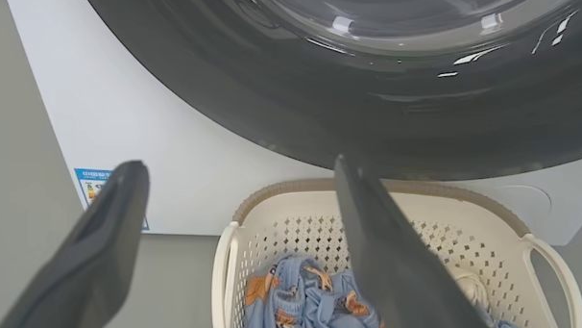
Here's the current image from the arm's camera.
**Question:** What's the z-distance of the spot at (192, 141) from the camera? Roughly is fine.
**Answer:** Maybe 0.45 metres.

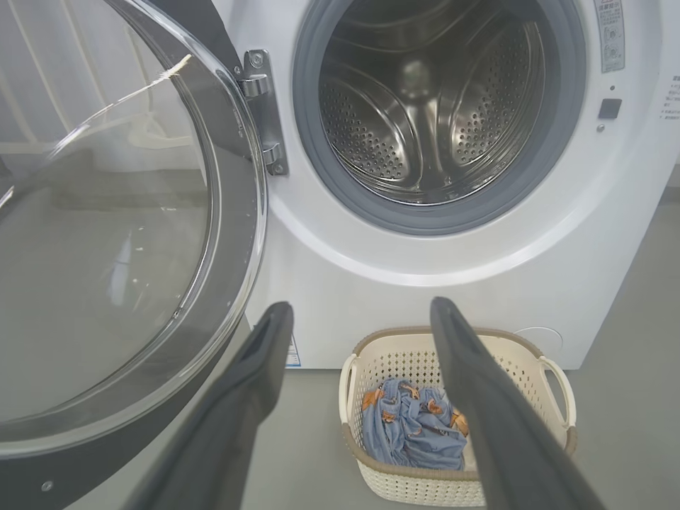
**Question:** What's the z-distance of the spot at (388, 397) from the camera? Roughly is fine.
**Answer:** Maybe 0.52 metres.

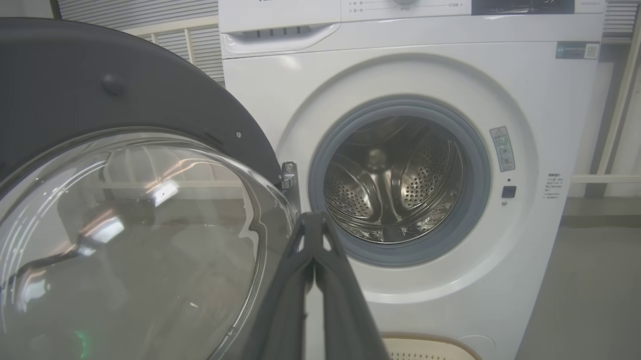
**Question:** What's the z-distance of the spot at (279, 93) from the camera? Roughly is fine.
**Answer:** Maybe 0.40 metres.

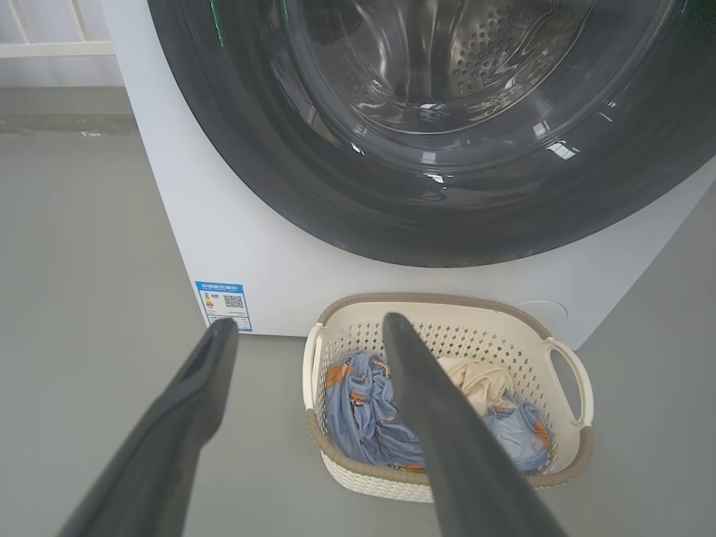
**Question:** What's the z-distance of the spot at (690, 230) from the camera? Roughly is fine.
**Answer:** Maybe 0.89 metres.

